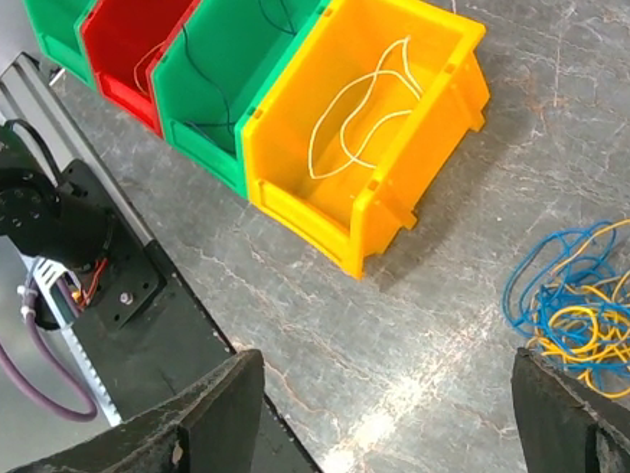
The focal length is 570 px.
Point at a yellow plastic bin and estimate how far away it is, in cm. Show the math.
Position in the image: (394, 179)
Opposite edges: (291, 228), (443, 12)
Apparent span = sqrt((443 - 291)^2 + (228 - 12)^2) = 264 px
Physical span: about 18.2 cm
Distance from the camera = focal length * physical span / apparent span = 570 * 18.2 / 264 = 39.3 cm
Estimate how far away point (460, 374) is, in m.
0.385
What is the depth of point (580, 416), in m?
0.098
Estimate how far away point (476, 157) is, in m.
0.419
